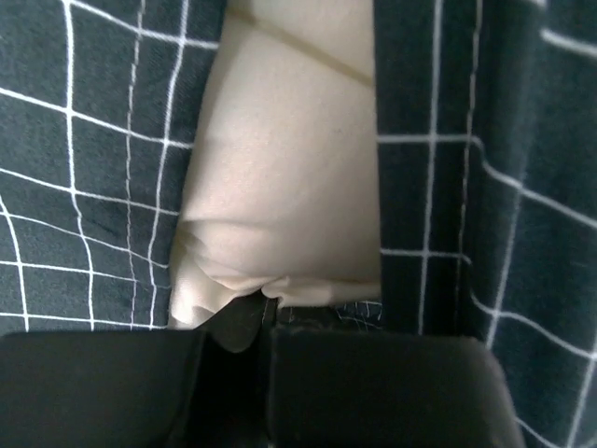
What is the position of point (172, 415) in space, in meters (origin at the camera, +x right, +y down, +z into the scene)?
(-0.011, 0.016, 0.032)

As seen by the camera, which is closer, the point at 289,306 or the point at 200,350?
the point at 200,350

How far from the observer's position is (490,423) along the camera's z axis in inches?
1.14

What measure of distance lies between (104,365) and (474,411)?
0.032 meters

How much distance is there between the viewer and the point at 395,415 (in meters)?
0.029

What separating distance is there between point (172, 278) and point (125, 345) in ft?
0.343

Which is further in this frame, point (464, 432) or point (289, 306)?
point (289, 306)

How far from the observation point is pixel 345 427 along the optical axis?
2.9cm

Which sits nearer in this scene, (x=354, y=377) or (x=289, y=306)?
(x=354, y=377)

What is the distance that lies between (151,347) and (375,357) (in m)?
0.020

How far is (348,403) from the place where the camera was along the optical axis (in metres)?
0.030

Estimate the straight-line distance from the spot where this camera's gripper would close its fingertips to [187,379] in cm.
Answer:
11.5

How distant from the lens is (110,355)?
0.032m

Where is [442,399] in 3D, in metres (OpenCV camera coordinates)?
(0.012, 0.014, 0.030)

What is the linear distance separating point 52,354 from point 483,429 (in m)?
0.037

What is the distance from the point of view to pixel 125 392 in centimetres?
3.1

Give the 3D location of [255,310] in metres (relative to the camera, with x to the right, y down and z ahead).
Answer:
(-0.011, 0.021, 0.092)

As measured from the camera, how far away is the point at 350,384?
31mm

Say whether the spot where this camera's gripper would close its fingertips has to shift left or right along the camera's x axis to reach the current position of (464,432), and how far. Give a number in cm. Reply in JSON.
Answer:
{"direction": "right", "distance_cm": 1.9}

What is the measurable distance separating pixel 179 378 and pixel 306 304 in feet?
0.213

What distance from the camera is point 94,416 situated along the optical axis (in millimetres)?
29

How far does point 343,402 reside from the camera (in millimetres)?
30

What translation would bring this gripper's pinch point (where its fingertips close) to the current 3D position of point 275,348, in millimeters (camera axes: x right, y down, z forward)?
(4, -6, -116)

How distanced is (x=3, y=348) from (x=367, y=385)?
0.033m
